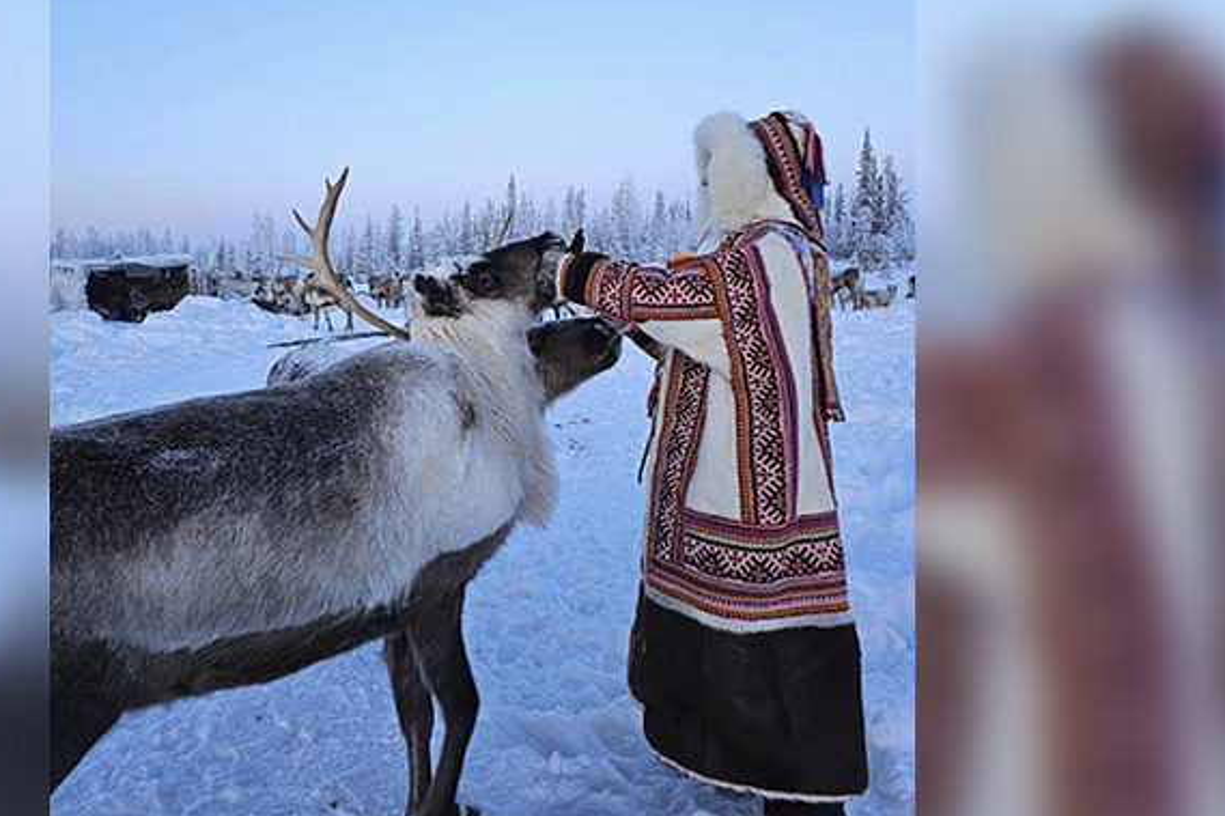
How far from the camera would you say the person in fur coat at [745, 494] is? Answer in a sentence.
The image puts the person in fur coat at [745, 494] at a depth of 2.73 meters.

Width across the fur hat at [758, 169], please. Answer in a sentence.
For the fur hat at [758, 169], the width is 0.29 meters.

In this picture, how far from the camera is the fur hat at [758, 169]? Answer in a sentence.
Measured from the camera, the fur hat at [758, 169] is 2.76 meters away.

